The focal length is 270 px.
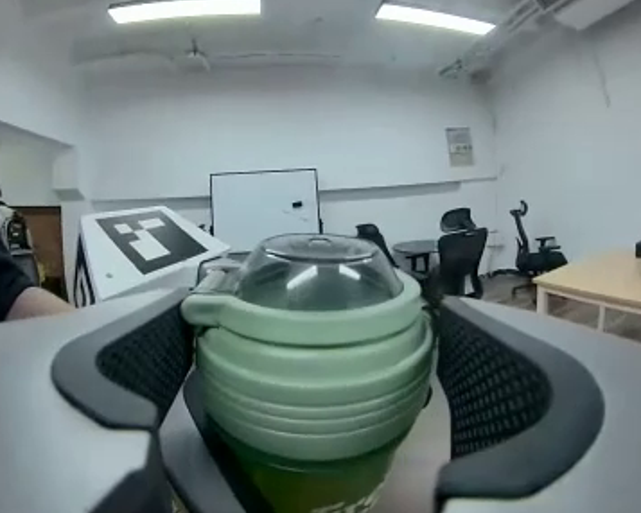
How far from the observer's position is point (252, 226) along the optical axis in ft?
9.812

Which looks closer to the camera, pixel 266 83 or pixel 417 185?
pixel 266 83

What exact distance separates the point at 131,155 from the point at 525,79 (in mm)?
5214

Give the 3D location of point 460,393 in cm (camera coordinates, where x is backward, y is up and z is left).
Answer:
(-8.2, -4.5, -4.3)

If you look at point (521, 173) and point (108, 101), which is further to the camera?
point (521, 173)

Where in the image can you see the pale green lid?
[309, 341]

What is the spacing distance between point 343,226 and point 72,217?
3.467 m

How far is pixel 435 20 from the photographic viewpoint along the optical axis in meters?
1.608

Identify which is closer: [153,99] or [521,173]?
[153,99]

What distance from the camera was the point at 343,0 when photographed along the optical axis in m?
1.902

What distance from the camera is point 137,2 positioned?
114.8 centimetres

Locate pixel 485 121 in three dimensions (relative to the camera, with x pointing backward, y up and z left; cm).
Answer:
(-339.9, 190.3, -258.3)

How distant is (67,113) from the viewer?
2.135 m

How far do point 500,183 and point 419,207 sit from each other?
146.6cm

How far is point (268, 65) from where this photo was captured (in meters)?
2.742

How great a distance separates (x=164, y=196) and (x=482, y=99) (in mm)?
4734

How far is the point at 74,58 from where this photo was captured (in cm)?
196.6

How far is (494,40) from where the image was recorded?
2233 mm
